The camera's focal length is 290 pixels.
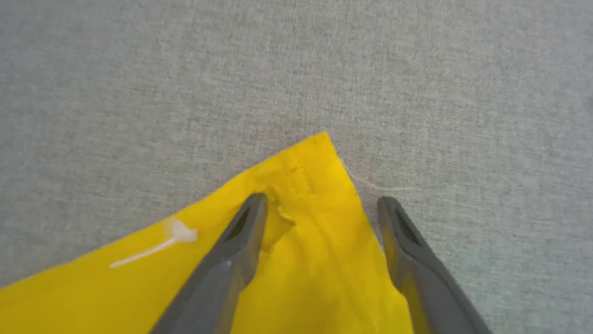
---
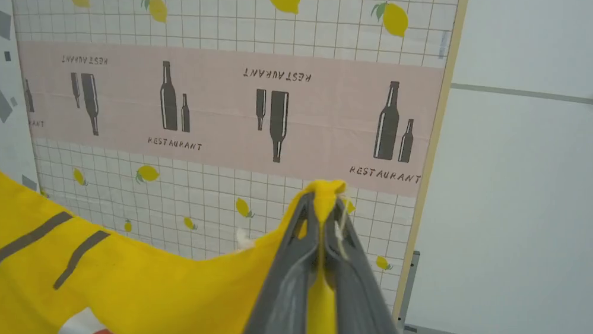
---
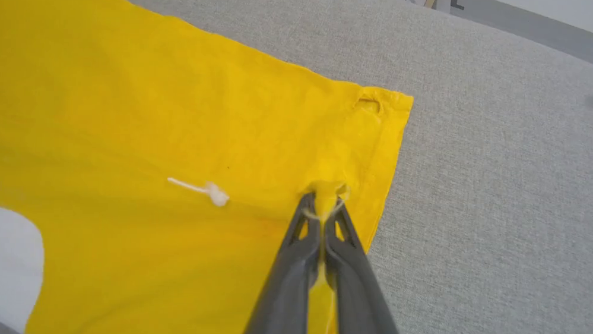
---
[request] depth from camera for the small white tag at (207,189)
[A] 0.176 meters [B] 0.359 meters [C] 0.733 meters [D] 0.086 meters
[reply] A
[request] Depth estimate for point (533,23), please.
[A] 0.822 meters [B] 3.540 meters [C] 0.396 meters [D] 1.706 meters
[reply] A
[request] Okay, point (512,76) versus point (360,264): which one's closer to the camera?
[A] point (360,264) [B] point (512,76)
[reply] A
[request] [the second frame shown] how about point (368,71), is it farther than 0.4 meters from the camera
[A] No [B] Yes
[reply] B
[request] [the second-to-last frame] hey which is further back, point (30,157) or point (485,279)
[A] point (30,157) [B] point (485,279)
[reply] A
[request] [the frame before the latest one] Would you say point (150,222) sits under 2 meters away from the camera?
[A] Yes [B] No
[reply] A
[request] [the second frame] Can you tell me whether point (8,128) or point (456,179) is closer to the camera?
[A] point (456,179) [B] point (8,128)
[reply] A
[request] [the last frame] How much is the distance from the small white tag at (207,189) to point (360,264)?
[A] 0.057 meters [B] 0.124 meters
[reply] B
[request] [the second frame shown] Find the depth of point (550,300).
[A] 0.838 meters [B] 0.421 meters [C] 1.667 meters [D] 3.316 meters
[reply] A
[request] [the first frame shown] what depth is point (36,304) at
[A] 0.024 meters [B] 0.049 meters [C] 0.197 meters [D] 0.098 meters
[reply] D
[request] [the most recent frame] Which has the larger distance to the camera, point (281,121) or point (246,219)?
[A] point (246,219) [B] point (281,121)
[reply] B
